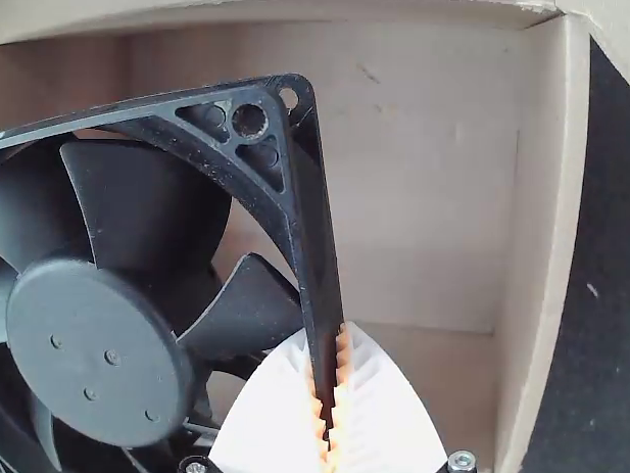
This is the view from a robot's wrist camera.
When the spot at pixel <380, 393> and the spot at pixel <494, 254> are compared by camera distance, the farther is the spot at pixel <494, 254>.
The distance between the lens and the spot at pixel <115, 85> is 23 cm.
From the look of it, the spot at pixel <54, 282> is 13 cm from the camera.
The spot at pixel <349, 98> has a depth from the camera of 21 cm.
